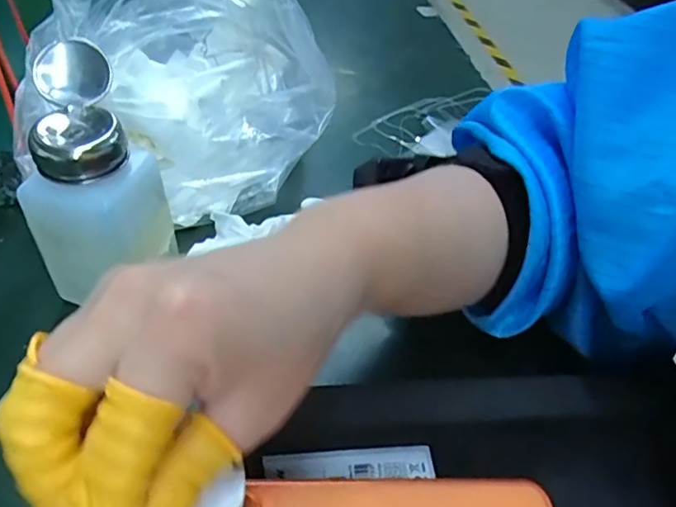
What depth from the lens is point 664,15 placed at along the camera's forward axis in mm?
205

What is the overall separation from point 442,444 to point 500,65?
6.589 feet

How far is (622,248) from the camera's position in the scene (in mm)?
215

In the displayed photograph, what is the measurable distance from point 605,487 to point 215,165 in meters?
0.270

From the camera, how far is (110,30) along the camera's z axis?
12.75 inches

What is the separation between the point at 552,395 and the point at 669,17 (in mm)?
156

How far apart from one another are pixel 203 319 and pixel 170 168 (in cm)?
22.9

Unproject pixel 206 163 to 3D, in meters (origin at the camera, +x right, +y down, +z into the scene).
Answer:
(-0.083, -0.057, 0.348)

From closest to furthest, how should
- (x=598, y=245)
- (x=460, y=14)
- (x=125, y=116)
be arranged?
1. (x=598, y=245)
2. (x=125, y=116)
3. (x=460, y=14)

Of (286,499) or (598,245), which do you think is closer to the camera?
(286,499)

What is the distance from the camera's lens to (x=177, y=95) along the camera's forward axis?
336mm

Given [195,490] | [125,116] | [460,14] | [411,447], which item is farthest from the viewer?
[460,14]

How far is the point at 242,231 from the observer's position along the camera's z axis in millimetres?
335

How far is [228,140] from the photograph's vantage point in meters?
0.340

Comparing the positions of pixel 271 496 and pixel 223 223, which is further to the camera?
pixel 223 223

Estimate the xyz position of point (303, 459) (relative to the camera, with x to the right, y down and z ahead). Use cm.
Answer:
(-1.5, 8.9, 24.0)

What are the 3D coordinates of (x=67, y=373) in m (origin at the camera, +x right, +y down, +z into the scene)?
(-0.067, 0.030, 0.136)

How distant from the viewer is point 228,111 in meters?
0.345

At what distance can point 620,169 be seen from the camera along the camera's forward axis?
217 mm

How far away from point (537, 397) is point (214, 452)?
154mm

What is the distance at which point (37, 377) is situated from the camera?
0.134m

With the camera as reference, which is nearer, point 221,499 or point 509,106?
point 221,499

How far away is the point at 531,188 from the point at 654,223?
4.8 cm
